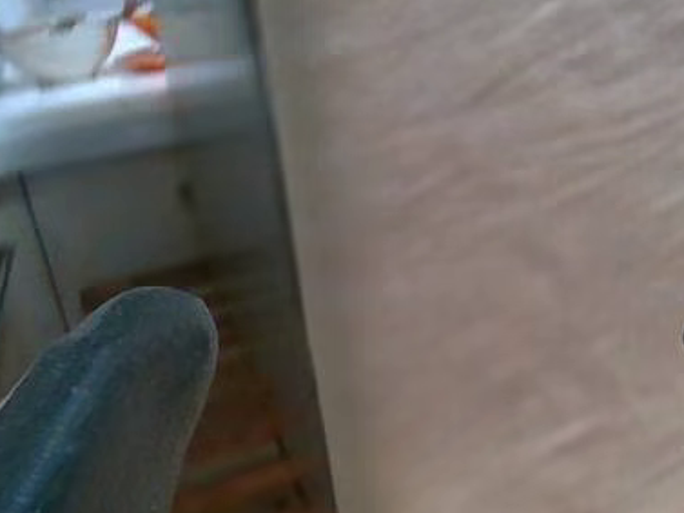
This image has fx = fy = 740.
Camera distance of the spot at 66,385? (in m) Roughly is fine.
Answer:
0.07 m.
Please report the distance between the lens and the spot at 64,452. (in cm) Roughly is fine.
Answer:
7 cm.
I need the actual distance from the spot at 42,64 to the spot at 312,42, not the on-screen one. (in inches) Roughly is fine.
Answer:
27 in.
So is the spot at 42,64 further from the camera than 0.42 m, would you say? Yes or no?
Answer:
Yes.
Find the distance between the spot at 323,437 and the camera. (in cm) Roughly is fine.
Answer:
30 cm.
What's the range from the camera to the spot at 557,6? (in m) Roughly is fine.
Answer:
0.26 m.
